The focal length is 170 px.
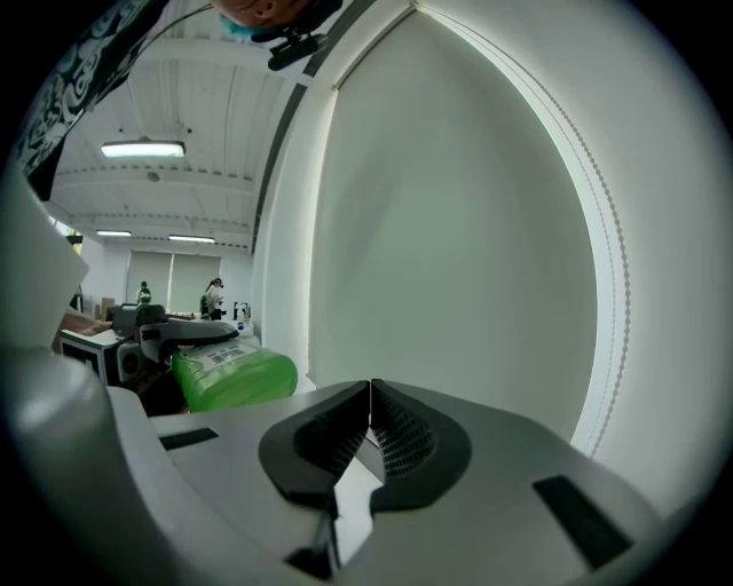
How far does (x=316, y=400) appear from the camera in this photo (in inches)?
3.04

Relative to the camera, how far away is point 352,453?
8.1 centimetres

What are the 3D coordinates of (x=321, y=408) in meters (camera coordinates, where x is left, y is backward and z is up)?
(0.022, -0.070, -0.052)

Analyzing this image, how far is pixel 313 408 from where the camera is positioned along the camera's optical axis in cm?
6.9

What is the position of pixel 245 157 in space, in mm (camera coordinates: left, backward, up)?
(1752, -1779, 1945)

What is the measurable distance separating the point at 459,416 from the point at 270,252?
2.537 ft

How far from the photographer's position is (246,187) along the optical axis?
2164mm

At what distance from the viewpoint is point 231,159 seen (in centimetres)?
173.6

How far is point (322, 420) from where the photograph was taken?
0.064 meters

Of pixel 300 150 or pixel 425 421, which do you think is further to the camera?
pixel 300 150

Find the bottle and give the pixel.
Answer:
[235, 377]

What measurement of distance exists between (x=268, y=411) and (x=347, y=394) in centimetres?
4.1

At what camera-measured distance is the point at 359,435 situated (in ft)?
0.290

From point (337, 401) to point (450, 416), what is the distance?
53mm

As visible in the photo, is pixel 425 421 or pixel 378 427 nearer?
pixel 425 421

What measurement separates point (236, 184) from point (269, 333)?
290.0cm

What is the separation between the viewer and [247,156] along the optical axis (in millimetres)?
1768

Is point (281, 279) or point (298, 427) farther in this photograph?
point (281, 279)
